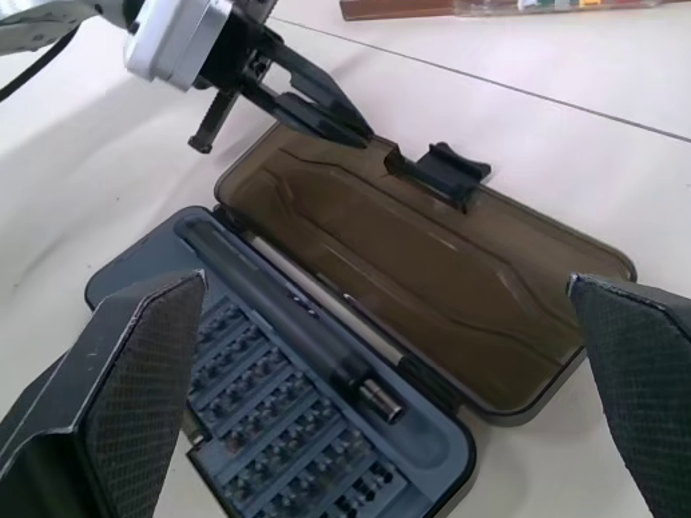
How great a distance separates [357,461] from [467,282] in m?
0.089

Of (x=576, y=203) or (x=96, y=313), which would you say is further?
(x=576, y=203)

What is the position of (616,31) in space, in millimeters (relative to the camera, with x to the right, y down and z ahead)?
(160, -135, 320)

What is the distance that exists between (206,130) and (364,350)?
0.175m

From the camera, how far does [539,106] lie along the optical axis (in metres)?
0.296

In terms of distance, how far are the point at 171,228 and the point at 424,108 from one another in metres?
0.166

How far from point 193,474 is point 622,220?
20.9 cm

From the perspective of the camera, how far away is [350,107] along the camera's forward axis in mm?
279

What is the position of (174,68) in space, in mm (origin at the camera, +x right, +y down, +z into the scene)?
(-80, -89, 242)

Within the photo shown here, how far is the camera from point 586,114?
0.283m

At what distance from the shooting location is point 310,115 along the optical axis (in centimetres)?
28.1

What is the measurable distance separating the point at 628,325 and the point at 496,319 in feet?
0.433

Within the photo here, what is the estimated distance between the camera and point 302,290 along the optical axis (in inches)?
9.76

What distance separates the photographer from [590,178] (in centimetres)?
25.4

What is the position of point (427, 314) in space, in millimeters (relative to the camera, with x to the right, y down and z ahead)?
(34, 23, 226)

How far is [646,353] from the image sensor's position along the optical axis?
8.1 centimetres

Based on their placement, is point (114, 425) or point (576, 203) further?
point (576, 203)

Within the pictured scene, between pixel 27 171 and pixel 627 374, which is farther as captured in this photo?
pixel 27 171

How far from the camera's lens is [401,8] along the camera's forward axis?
1.301 feet

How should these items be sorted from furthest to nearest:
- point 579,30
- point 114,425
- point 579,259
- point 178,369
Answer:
point 579,30
point 579,259
point 178,369
point 114,425

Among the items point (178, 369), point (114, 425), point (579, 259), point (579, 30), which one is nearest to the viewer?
point (114, 425)

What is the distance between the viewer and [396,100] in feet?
1.092

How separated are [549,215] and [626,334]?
168 millimetres
